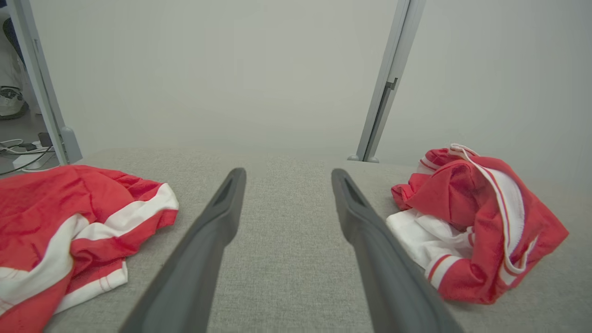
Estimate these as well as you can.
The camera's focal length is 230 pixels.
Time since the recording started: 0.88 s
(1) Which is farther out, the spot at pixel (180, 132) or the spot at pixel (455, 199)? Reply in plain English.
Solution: The spot at pixel (180, 132) is the more distant one.
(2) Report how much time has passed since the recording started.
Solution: 0.88 s have passed since the recording started.
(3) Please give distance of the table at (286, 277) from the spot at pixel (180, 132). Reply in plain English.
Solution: About 65.9 centimeters apart.
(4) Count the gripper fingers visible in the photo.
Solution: There are two gripper fingers.
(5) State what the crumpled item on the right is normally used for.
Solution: wearing as clothing
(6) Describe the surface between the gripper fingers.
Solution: It is a plain, flat grey surface with a speckled look.
